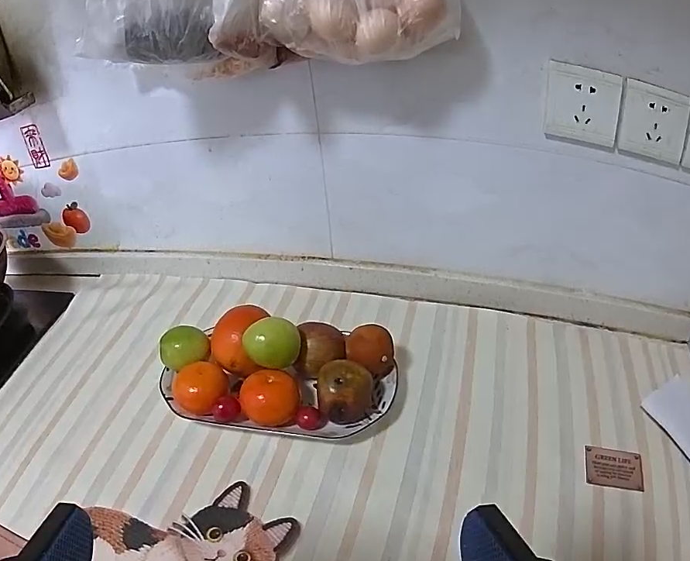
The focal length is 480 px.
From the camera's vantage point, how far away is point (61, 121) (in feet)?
2.012

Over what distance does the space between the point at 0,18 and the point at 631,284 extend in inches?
38.21

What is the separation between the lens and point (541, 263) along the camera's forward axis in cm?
60.1

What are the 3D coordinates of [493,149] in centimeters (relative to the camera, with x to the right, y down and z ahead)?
(17.5, -15.6, 53.0)

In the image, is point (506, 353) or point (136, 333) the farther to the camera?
point (136, 333)

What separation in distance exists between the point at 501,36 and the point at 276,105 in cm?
27.6

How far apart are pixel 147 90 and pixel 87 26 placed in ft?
0.610

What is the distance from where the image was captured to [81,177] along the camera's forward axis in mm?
676

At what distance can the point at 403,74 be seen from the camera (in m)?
0.502

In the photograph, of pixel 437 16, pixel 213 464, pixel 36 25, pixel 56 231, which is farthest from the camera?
pixel 56 231

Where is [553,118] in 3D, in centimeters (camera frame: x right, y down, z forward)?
(23.6, -18.9, 48.4)

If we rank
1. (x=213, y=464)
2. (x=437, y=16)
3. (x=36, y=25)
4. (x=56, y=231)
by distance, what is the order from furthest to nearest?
(x=56, y=231)
(x=36, y=25)
(x=213, y=464)
(x=437, y=16)

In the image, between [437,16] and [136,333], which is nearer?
[437,16]

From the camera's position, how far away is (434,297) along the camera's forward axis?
0.661 m

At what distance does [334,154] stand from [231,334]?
0.252 meters

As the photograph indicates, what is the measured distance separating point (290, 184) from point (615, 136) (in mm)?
411

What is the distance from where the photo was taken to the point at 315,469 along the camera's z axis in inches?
17.84

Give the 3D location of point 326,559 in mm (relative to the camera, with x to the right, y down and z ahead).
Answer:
(-11, 245, 374)

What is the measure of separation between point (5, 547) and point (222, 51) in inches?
22.34

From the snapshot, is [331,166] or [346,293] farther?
[346,293]

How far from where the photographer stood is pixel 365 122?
0.549m

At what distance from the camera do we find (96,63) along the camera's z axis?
1.801 ft

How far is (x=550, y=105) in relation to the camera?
0.475m
